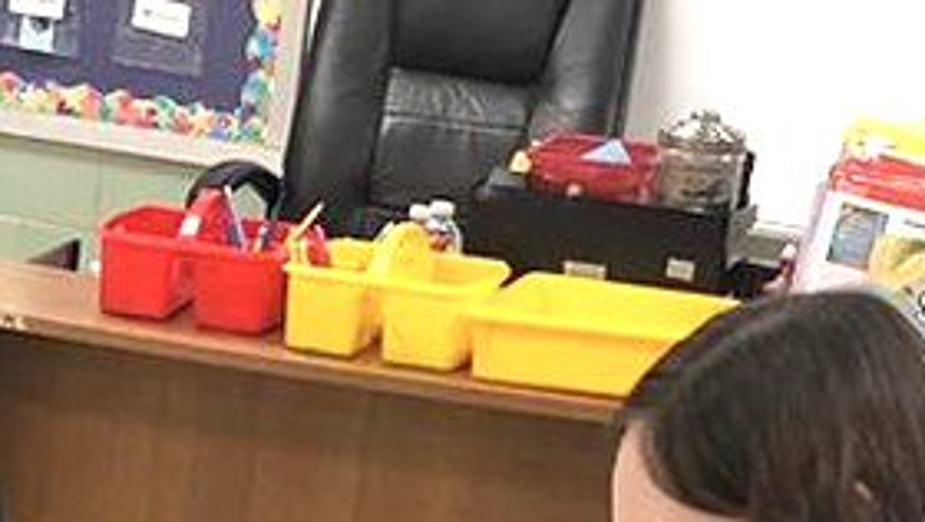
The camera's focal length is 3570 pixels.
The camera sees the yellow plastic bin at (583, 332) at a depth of 3.29 m.
